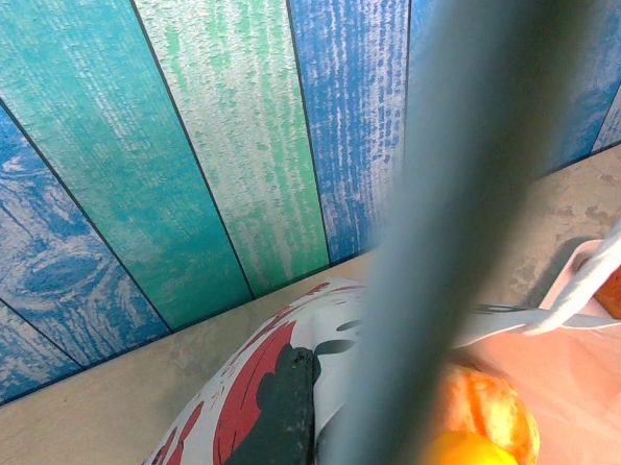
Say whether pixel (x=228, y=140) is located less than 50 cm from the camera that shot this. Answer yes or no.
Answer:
Yes.
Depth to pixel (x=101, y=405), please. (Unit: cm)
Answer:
37.8 cm.
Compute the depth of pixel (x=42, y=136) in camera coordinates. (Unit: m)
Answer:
0.265 m.
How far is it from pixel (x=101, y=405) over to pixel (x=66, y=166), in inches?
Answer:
9.0 in.
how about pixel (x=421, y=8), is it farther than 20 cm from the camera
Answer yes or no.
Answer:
Yes.
